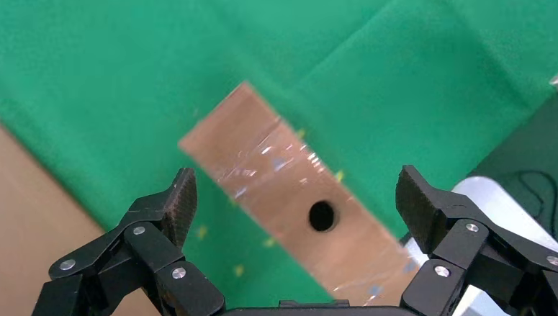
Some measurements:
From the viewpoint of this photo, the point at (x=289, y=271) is 43.6 cm away.
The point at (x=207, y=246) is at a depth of 41.7 cm.
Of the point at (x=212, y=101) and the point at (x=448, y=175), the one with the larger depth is the point at (x=448, y=175).
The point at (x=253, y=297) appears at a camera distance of 43.4 cm.
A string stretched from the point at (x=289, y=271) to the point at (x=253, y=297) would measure 6.2 cm.
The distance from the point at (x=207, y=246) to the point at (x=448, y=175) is 36.2 cm.
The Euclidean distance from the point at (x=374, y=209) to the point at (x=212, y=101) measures 27.1 cm.
